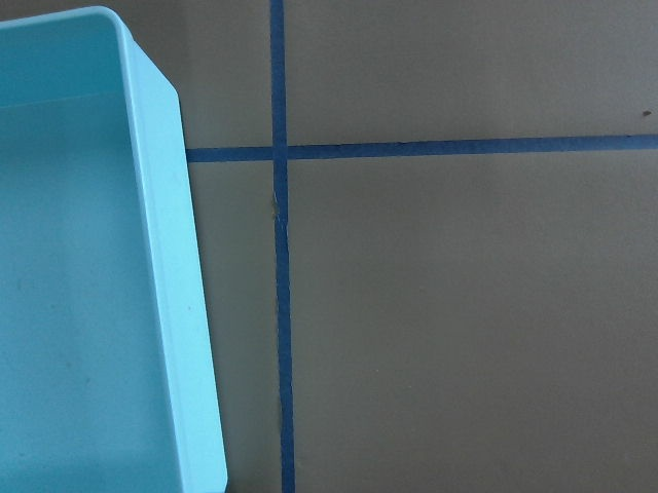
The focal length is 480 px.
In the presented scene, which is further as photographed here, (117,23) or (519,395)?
(519,395)

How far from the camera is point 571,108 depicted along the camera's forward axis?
13.39 inches

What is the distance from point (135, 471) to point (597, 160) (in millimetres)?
411

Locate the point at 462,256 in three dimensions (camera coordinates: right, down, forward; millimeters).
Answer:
(96, 8, 348)

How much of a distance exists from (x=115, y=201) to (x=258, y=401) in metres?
0.18

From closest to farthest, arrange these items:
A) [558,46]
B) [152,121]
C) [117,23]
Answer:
[117,23], [152,121], [558,46]

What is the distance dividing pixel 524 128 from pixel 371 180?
0.379 ft

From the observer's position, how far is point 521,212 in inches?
13.57

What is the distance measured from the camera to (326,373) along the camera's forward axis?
0.35 metres

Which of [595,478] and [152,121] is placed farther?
[595,478]

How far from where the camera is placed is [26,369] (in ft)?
1.17

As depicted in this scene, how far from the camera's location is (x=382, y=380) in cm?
35.4

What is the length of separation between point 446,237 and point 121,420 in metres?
0.28

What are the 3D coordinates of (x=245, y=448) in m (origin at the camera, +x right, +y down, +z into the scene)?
(-0.064, 0.154, 0.359)

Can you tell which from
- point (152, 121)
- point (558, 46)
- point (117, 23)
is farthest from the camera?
point (558, 46)

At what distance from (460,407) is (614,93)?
25.3 cm

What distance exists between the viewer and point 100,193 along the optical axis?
0.35m

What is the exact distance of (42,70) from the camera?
0.30m

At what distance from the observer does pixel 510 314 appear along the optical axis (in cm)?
34.9

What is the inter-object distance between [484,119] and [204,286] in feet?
0.78

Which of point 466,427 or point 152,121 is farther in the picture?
point 466,427

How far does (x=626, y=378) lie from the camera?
34.8 centimetres

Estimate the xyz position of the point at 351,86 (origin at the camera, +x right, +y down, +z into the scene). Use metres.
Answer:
(0.015, -0.115, 0.344)
